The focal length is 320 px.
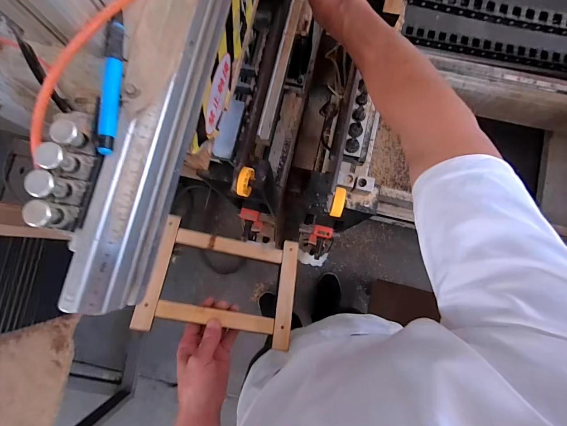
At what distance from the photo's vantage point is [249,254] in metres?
0.557

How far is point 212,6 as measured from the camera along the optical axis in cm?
33.2

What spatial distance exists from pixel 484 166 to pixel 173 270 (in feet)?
4.858

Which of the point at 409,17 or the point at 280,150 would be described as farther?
the point at 409,17

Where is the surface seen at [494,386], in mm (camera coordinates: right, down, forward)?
(113, 93, 173)

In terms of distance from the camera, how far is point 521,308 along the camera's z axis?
192 mm

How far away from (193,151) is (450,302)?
0.290 m

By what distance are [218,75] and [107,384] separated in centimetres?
165.8

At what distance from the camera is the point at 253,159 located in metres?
0.568

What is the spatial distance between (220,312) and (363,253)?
3.648ft

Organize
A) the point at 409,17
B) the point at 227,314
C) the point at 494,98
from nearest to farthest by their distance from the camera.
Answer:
the point at 227,314, the point at 494,98, the point at 409,17

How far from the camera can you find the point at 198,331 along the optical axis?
496 mm

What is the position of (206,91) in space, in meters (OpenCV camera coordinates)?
(-0.087, -0.137, 0.363)

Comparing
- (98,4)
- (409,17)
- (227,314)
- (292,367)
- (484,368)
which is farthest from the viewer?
(409,17)

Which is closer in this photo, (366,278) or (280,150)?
(280,150)

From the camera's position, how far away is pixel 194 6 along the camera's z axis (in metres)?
0.288

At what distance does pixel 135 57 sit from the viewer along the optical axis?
0.272m

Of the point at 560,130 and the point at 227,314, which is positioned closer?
the point at 227,314

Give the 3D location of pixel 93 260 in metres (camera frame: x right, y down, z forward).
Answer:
(-0.150, 0.038, 0.254)

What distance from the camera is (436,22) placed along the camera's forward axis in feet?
5.643

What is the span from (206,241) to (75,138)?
311mm

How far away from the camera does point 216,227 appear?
4.986ft

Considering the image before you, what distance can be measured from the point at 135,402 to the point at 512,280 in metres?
1.803
